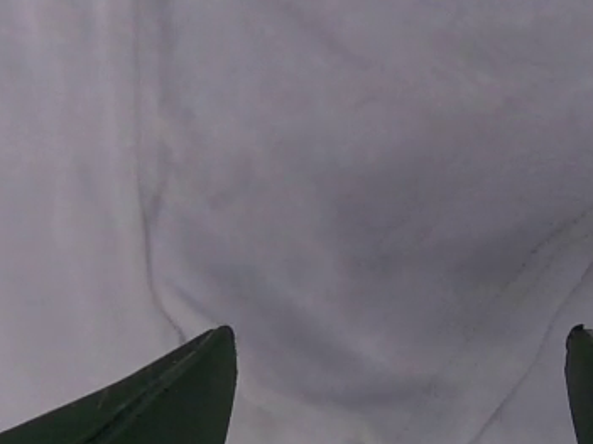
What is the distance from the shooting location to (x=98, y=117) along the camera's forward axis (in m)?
0.204

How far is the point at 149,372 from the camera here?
0.119 metres

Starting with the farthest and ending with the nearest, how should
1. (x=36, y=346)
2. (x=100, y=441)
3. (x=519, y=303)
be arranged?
(x=36, y=346) > (x=519, y=303) > (x=100, y=441)

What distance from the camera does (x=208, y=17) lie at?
187 millimetres

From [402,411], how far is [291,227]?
2.64 inches

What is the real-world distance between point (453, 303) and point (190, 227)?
3.19 inches

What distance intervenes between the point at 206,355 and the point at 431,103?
90 mm

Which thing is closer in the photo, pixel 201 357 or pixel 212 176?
pixel 201 357

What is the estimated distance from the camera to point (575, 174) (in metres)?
0.169

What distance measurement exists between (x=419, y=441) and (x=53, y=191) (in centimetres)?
13.6

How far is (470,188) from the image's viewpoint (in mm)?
178

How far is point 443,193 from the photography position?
181mm

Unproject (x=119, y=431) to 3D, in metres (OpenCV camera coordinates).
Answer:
(-0.024, 0.028, 0.093)

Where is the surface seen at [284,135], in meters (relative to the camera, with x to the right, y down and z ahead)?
(-0.003, -0.024, 0.189)

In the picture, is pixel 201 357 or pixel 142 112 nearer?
pixel 201 357

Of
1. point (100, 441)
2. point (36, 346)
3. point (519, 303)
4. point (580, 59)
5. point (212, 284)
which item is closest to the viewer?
point (100, 441)

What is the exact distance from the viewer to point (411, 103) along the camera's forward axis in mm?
177

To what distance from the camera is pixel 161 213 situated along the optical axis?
0.207 m

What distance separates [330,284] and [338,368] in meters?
0.028

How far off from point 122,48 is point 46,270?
7.6cm

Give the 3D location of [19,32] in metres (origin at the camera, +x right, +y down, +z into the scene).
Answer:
(-0.076, -0.053, 0.204)

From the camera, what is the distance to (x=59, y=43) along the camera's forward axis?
0.201 m

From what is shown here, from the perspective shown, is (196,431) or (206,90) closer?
(196,431)
